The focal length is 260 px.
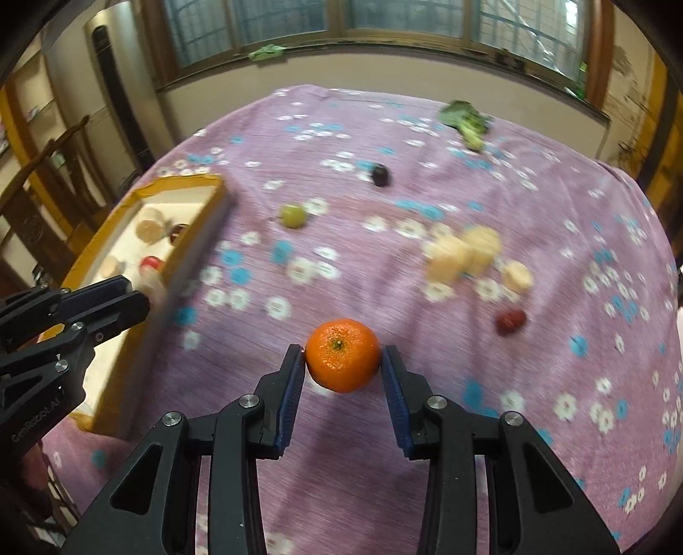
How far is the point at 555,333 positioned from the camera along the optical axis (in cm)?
16.7

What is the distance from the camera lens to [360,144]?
0.352 m

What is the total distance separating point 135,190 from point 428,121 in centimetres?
51.3

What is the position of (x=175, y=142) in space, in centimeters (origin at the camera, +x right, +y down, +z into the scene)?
(-124.2, -108.0, 148.7)

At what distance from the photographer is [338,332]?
115 millimetres

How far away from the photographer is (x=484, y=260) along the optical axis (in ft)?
0.606

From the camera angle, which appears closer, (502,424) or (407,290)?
(502,424)

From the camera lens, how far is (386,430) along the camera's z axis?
0.146 m

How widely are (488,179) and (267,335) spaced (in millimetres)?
326

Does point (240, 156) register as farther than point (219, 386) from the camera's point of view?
Yes

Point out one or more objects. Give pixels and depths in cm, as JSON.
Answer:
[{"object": "orange mandarin", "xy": [342, 354], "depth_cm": 10.8}]

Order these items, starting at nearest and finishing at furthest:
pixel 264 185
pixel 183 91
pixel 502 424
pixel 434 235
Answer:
1. pixel 502 424
2. pixel 434 235
3. pixel 264 185
4. pixel 183 91

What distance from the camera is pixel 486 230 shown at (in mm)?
192

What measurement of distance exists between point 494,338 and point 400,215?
0.141 meters

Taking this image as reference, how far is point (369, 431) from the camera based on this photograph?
5.77 inches

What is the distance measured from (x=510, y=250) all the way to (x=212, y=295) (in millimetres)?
287

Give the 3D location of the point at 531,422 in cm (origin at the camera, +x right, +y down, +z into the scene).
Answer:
(14.0, 10.0, 13.3)

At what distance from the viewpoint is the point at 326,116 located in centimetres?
43.5
